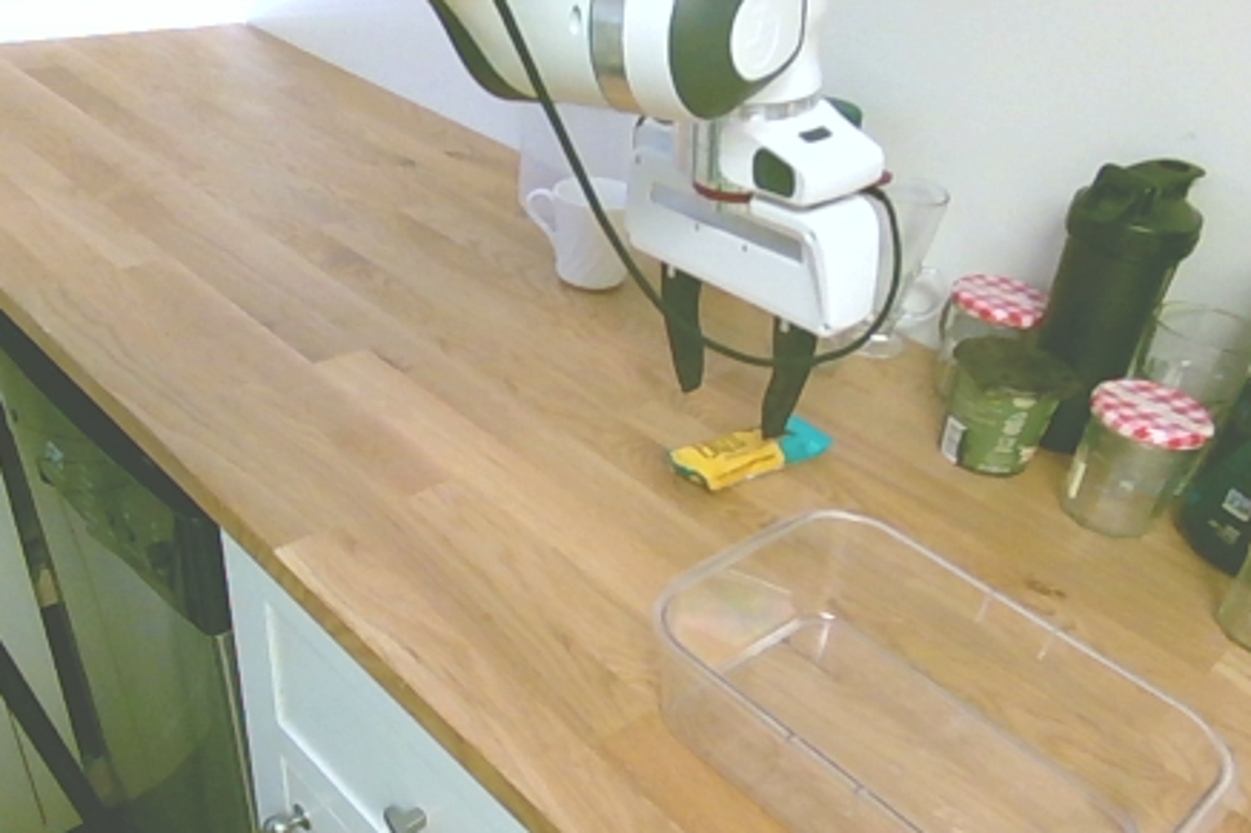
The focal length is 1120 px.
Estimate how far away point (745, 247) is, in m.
0.689
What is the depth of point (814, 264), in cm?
64.5
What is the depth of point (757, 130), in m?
0.629
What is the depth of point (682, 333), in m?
0.786
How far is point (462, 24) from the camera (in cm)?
58.0
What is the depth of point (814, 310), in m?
0.661
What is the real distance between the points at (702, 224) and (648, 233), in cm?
5.9
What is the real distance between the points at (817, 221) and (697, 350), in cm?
18.6
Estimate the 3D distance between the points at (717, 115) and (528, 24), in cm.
10.6
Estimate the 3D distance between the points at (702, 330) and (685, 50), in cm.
27.9
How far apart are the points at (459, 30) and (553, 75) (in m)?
0.057
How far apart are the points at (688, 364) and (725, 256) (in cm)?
10.8
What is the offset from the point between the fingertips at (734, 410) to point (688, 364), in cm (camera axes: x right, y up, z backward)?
-3.2, 3.4, -0.9
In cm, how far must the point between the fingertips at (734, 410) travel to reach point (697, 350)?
5.1
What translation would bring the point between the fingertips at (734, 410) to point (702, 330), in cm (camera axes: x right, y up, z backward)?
-2.2, 5.7, -0.1
